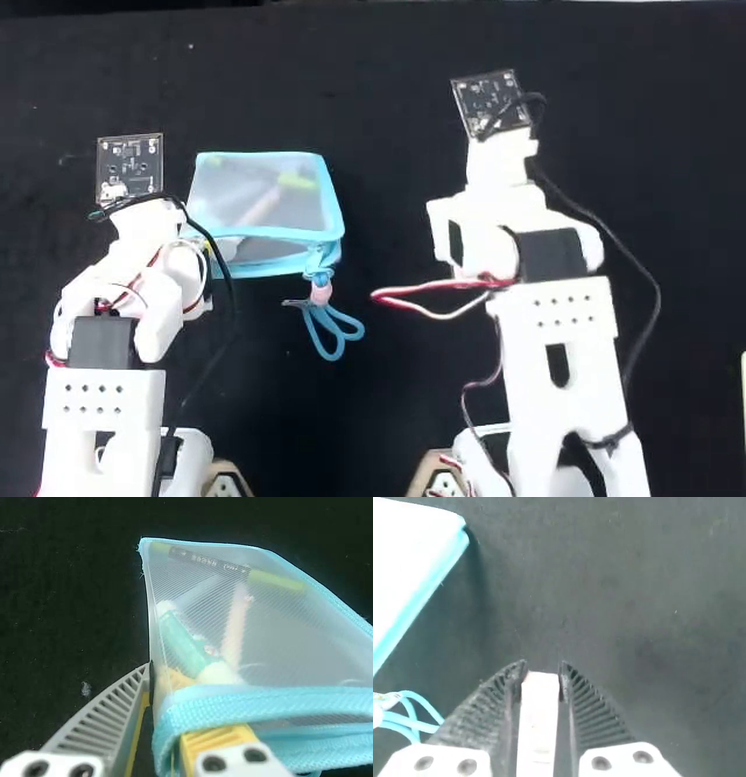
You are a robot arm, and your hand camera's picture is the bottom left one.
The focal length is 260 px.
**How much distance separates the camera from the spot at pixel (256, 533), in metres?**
About 0.295 m.

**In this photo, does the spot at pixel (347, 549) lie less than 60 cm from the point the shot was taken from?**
Yes.

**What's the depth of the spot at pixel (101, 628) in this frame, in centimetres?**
Around 25.1 cm.

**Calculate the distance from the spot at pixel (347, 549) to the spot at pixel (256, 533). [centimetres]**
approx 10.4 cm

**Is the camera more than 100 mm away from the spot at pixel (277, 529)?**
Yes.

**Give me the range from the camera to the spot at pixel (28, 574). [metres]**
Approximately 0.262 m.

